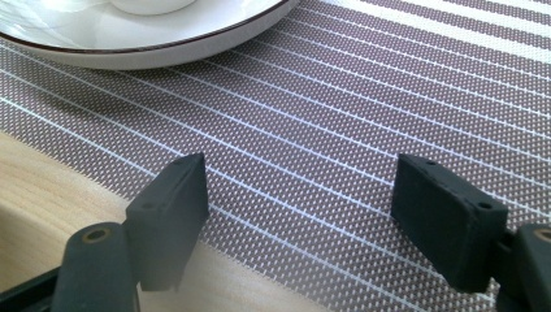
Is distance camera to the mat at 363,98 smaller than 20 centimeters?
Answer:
yes
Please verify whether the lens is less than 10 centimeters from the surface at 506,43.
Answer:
no
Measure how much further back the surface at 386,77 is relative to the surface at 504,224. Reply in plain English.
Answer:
With the surface at 504,224 set to zero depth, the surface at 386,77 sits at 7.7 centimeters.
